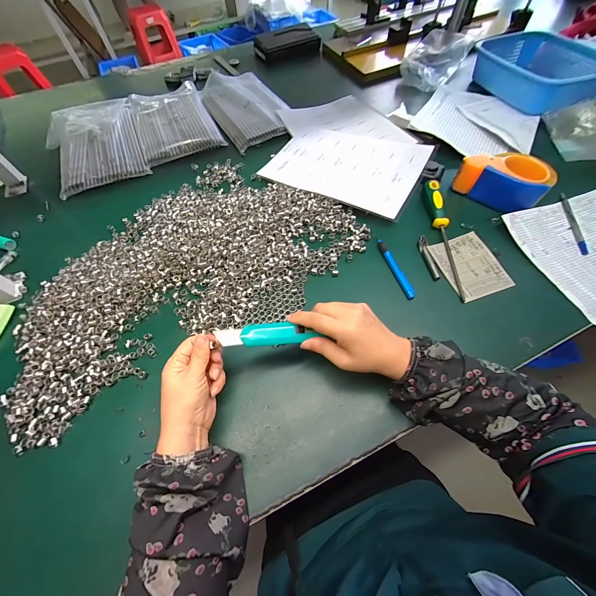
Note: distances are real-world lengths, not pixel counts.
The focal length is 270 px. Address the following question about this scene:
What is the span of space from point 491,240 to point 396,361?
1.042 ft

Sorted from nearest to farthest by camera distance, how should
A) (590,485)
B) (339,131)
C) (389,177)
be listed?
(590,485)
(389,177)
(339,131)

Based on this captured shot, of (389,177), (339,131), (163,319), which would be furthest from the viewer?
(339,131)

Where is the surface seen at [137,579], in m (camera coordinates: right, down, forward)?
(-0.134, 0.235, 0.223)

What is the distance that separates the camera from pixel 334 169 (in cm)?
54.8

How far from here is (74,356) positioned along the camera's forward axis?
377 mm

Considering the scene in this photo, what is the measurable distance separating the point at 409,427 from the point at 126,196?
2.202 feet

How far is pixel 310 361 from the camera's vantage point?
370mm

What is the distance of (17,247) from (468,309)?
796 mm

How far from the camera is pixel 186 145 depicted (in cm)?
62.9

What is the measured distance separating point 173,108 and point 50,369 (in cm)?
69.2

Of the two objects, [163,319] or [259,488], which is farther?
[163,319]

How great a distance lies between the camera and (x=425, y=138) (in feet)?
1.90

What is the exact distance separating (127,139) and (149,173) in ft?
0.46

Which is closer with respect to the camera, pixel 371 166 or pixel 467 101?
pixel 371 166

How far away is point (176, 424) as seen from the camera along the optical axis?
0.27 metres

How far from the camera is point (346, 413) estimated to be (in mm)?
331

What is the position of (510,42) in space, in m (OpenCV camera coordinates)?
(0.645, -0.777, 0.812)

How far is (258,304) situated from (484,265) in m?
0.37

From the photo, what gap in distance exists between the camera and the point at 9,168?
1.888 ft

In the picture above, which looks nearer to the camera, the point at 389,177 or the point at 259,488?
the point at 259,488

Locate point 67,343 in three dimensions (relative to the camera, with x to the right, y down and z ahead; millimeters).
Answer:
(-330, 65, 383)

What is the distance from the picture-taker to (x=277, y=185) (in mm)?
539
